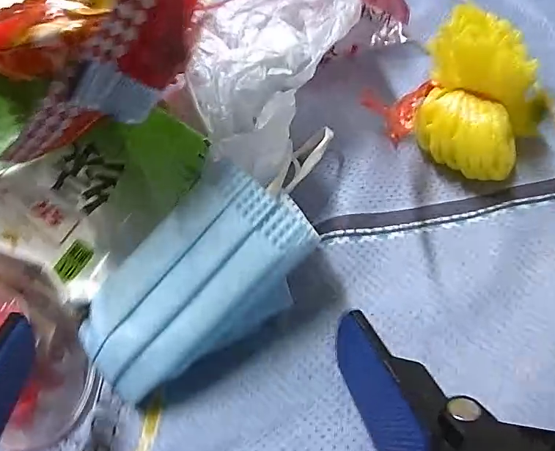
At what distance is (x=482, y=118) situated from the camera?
0.131m

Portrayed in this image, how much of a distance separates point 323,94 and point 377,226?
0.246 feet

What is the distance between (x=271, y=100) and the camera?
0.151m

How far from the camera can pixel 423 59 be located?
0.194 m

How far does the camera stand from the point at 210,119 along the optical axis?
14.4 centimetres

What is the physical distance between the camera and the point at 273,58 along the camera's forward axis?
0.153 meters

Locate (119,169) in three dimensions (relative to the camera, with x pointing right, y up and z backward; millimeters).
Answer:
(-45, 16, -124)

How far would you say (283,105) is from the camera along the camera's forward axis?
15.0cm

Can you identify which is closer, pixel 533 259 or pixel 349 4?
pixel 533 259

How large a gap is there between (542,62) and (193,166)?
0.167m

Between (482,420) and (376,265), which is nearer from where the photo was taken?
(482,420)

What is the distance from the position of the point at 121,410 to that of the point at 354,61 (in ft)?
0.582

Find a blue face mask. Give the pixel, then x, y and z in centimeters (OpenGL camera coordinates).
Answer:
[200, 279], at (-1.9, -1.4, -11.3)

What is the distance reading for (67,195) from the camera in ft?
0.386

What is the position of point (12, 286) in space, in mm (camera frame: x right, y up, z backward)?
(-83, -21, -125)

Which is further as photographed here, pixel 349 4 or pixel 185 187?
pixel 349 4

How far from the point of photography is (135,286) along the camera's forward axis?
0.117 m

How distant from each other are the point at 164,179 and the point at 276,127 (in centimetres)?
4.3
